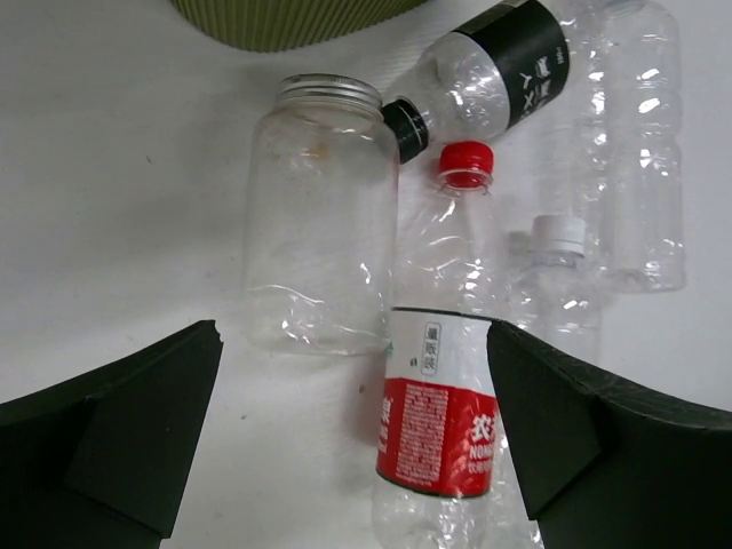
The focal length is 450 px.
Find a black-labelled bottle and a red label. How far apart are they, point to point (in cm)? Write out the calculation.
Black-labelled bottle: pixel (501, 65), depth ≈ 22.3 cm
Red label: pixel (438, 434), depth ≈ 22.0 cm
Offset across the image ≈ 18.6 cm
Depth offset = 22.3 − 22.0 = 0.3 cm
Distance = √(offset across the image² + depth offset²) = √(18.6² + 0.3²) = 18.6 cm
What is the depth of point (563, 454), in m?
0.094
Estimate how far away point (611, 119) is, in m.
0.316
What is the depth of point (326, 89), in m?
0.204
